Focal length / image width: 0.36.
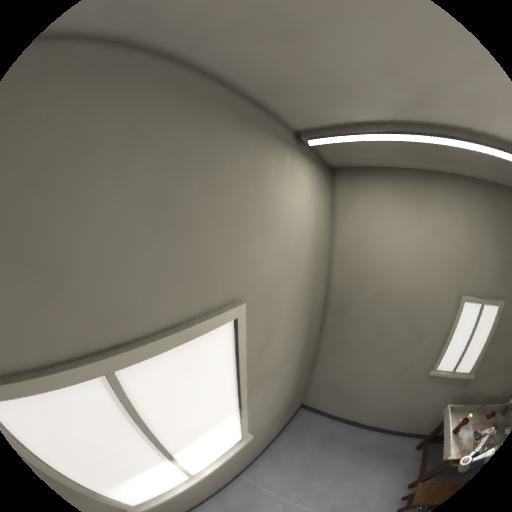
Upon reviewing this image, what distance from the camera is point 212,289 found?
498 millimetres

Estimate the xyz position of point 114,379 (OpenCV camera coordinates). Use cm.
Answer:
(-30.1, 26.3, 25.3)

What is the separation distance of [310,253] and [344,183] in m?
0.657

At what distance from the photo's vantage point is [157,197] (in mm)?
342

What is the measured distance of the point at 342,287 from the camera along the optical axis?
4.387 feet

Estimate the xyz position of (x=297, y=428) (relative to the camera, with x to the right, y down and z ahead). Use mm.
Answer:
(452, 1881, 1385)

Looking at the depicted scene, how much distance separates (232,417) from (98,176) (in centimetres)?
98.8

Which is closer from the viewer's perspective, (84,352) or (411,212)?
(84,352)

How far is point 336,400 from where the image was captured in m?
1.416

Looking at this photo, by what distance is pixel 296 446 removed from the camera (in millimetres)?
1148

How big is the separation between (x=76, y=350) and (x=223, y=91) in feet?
2.492

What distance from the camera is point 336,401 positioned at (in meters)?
1.416

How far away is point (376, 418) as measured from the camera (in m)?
1.118

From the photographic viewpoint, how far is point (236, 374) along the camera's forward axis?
2.017 ft

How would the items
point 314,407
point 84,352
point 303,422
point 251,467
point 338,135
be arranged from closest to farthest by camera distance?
point 84,352, point 338,135, point 251,467, point 303,422, point 314,407

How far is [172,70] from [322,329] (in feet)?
5.981

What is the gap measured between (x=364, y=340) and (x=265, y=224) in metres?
1.310

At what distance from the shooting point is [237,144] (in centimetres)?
49.5

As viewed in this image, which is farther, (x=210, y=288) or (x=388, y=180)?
(x=388, y=180)

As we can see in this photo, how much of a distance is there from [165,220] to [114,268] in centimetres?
14.9

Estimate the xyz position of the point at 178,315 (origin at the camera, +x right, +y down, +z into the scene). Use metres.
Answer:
(-0.191, 0.146, 0.417)

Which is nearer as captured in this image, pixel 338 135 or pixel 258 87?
pixel 258 87

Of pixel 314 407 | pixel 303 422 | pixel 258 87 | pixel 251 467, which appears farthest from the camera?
pixel 314 407
